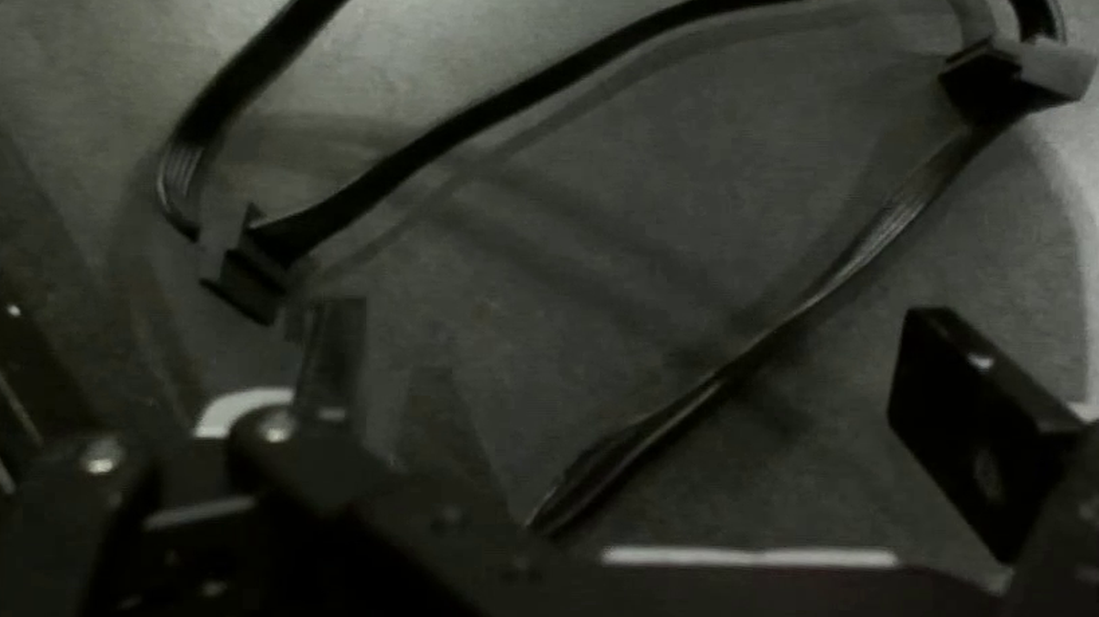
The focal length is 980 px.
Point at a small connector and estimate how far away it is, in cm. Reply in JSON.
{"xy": [1009, 78], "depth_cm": 16.6}
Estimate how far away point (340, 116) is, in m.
0.20
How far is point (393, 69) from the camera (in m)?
0.20
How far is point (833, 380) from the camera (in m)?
0.18
